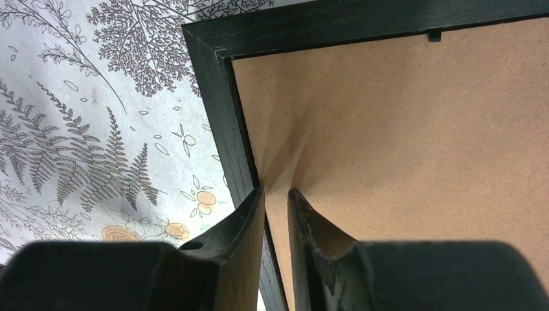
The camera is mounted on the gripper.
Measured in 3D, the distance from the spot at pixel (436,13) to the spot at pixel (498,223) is 10.8 cm.
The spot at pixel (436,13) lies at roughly 9.7 cm from the camera.
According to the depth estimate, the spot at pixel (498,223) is 13.9 cm from the camera.
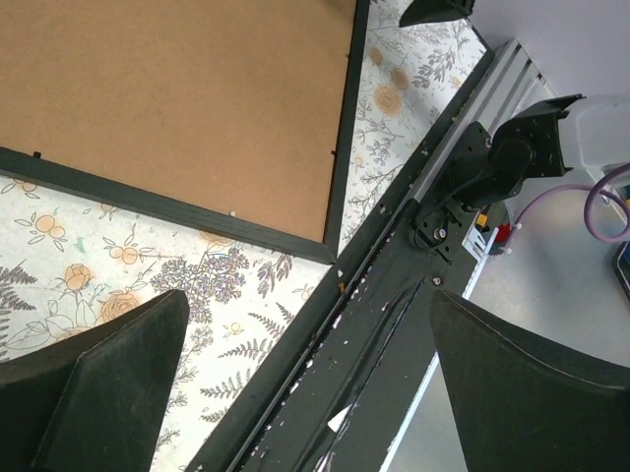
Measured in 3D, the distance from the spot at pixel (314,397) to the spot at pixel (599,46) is 64.4 cm.
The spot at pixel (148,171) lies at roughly 33.6 cm from the camera.
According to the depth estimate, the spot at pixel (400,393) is 42.1 cm from the camera.
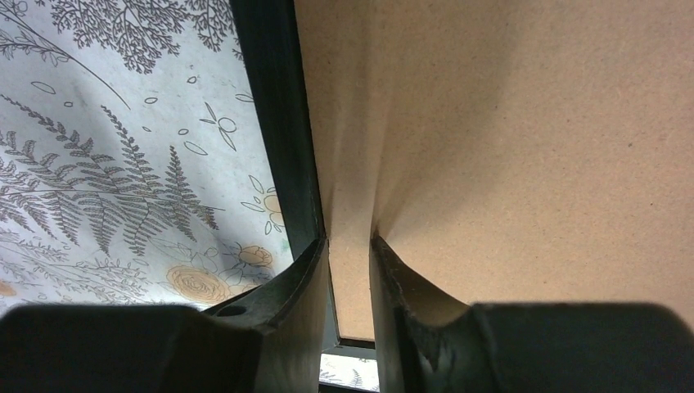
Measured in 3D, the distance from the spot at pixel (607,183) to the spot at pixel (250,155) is 12.9 cm.
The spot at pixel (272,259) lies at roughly 18.8 cm from the camera.
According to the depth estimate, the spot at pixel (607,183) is 11.5 cm from the camera.
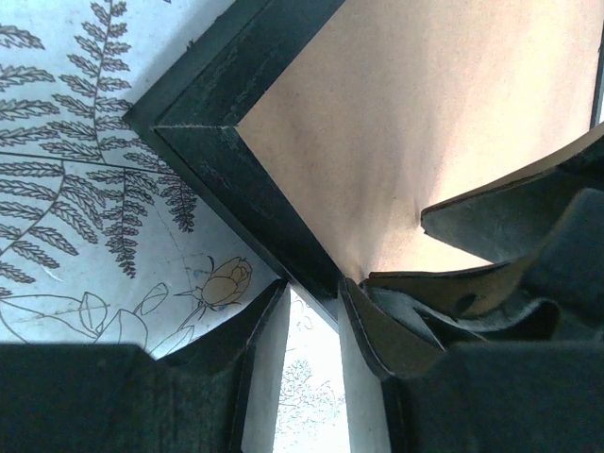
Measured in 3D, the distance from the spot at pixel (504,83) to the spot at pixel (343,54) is 13.1 cm.
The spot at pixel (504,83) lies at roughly 21.0 cm from the camera.
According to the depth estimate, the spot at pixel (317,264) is 14.6 cm from the camera.
